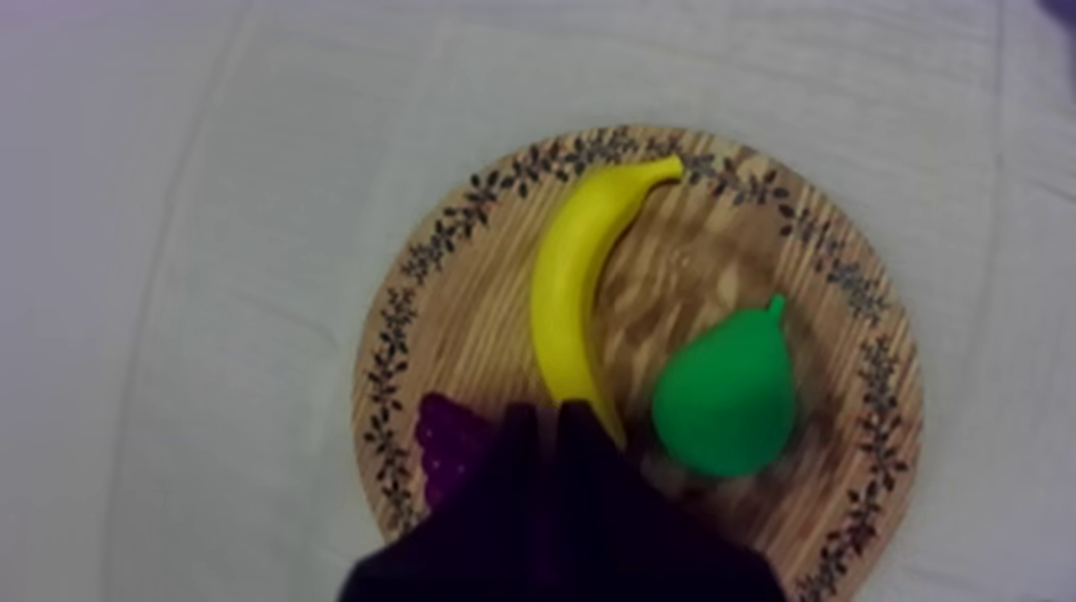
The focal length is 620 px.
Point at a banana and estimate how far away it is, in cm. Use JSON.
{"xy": [596, 216], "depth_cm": 31.7}
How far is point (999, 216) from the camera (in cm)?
28.2
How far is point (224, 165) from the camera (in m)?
0.427
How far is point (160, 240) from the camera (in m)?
0.438
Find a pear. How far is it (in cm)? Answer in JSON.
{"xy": [722, 410], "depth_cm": 27.6}
